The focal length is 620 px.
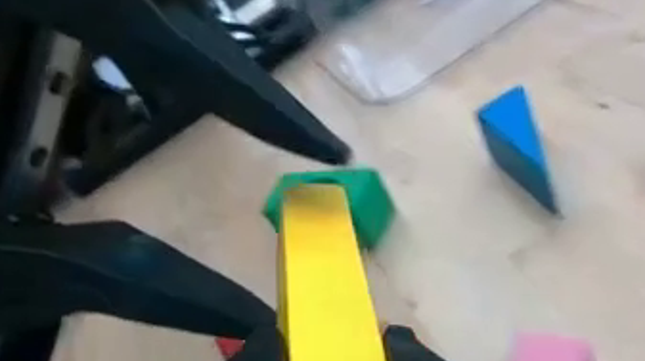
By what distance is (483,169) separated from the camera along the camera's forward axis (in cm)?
32.1

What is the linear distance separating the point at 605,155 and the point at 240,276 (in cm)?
19.4

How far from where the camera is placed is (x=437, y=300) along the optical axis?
271 millimetres

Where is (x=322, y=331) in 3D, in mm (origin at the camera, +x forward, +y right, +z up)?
(96, 0, -24)

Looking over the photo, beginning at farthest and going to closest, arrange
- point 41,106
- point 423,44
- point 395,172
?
1. point 423,44
2. point 395,172
3. point 41,106

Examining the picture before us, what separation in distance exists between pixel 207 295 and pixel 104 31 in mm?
62

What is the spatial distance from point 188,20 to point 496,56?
0.283 metres

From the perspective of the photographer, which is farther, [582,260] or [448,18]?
[448,18]

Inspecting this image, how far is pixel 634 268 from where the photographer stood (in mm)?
241

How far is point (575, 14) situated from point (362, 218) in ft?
0.619

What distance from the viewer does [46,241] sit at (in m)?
0.146

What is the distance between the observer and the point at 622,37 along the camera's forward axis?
346mm

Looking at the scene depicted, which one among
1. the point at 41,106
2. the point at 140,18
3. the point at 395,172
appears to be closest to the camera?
the point at 140,18

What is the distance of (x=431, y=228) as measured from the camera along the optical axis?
0.306 meters

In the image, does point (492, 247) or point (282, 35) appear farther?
point (282, 35)

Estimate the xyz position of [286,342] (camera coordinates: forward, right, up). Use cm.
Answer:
(9.4, -0.6, -2.5)

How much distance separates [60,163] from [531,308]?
0.600ft

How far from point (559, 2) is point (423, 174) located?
15.1 cm

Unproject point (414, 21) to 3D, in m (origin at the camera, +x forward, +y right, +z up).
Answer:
(0.465, 0.065, 0.113)

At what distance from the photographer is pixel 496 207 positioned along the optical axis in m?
0.297

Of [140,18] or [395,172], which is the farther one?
[395,172]

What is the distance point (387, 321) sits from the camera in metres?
0.275

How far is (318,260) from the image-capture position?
4.56 inches
